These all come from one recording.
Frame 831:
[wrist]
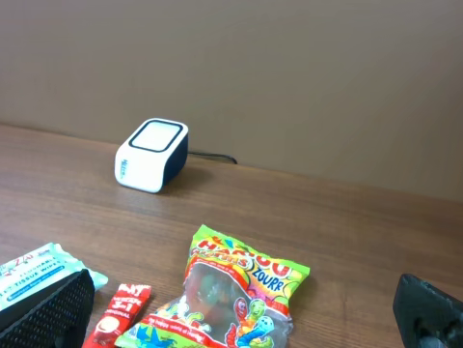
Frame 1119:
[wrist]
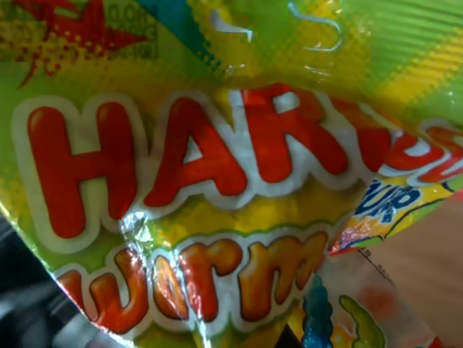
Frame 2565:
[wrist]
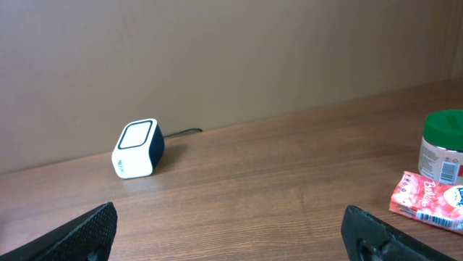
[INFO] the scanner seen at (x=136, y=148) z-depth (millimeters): 492
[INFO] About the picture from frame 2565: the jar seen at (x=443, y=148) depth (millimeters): 276
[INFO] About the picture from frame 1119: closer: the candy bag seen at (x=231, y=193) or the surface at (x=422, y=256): candy bag seen at (x=231, y=193)
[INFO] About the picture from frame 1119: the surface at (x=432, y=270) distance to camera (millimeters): 243
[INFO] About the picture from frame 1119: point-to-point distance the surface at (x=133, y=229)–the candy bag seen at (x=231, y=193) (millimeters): 23
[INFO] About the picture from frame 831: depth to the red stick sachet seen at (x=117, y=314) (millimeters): 287
